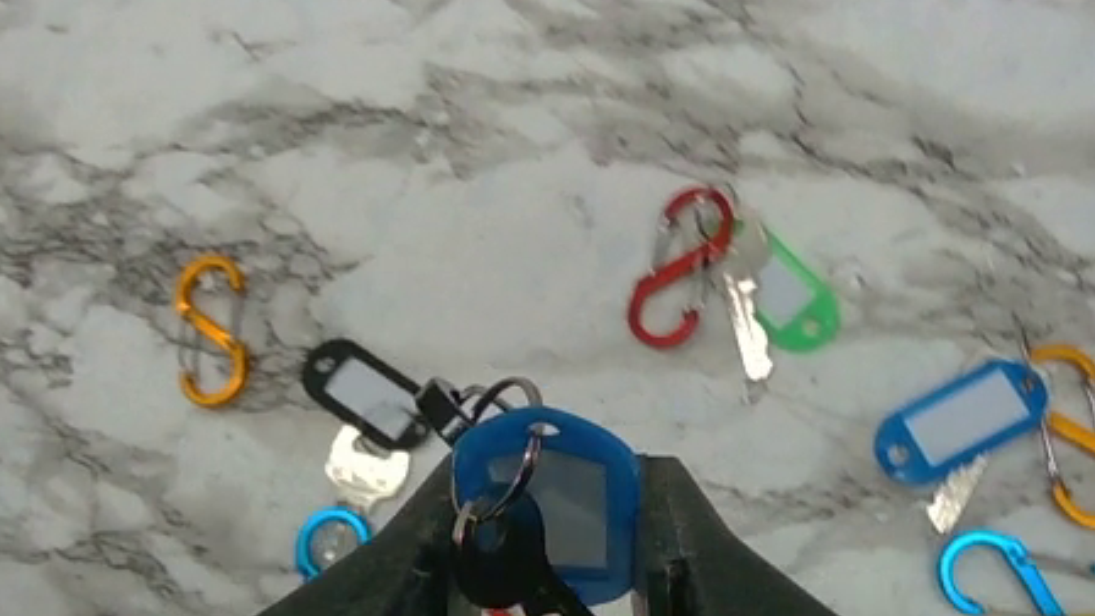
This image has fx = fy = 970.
(1) If you're looking at the blue key tag at pixel (988,404) in the image and want to look at the black tag at pixel (348,380) next, which way do you shift your gaze, left or right?
Solution: left
(2) Would panning the wrist camera slightly right bring the orange carabiner at pixel (218,336) nearer the image centre?
Solution: no
(3) If the black tag at pixel (348,380) were shoved straight away from the blue carabiner at pixel (1010,546), which way would it slide in the camera's view, left or right?
Solution: left
(4) Which direction word would guide someone correctly about where the orange carabiner at pixel (218,336) is relative to the blue key tag at pixel (988,404), right or left?
Solution: left
